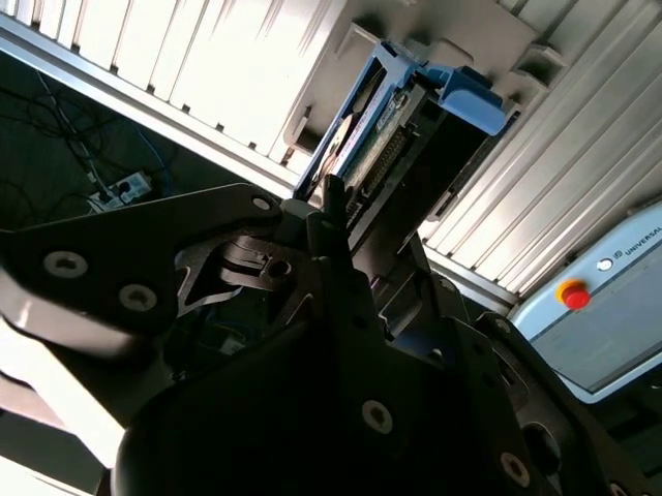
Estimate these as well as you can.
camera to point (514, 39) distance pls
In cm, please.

39 cm

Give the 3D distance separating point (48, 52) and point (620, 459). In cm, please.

54 cm

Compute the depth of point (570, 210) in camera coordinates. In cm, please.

49 cm

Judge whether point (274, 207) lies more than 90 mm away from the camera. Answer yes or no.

yes

